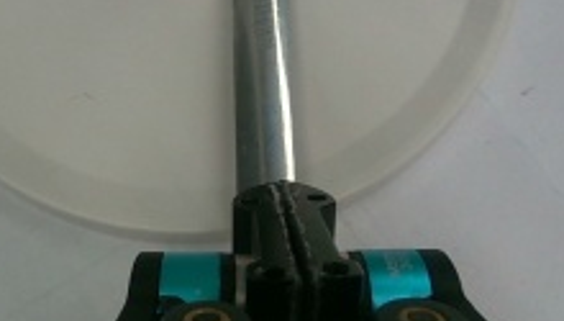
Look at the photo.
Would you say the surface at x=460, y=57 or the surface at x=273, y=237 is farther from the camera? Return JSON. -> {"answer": "surface at x=460, y=57"}
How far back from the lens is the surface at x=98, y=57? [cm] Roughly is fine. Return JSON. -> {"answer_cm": 17}
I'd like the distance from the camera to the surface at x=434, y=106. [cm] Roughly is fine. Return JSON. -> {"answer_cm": 17}
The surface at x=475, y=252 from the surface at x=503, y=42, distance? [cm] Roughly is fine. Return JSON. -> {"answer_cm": 7}
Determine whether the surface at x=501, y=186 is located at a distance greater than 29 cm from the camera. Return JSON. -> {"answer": false}
